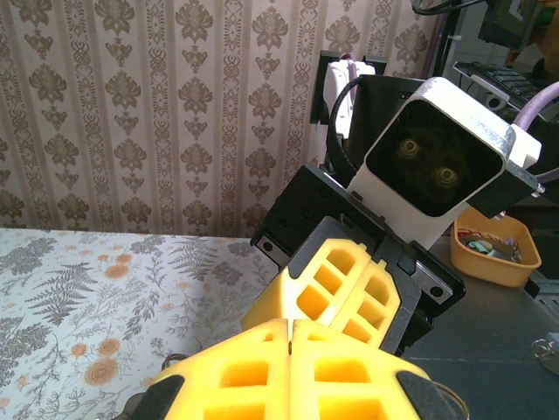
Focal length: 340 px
Judging by eye, point (240, 222) is 828 mm from the camera.
Straight-line distance, point (457, 318) to point (469, 52): 516 mm.
In camera coordinates, point (457, 318) has a depth of 602 mm.
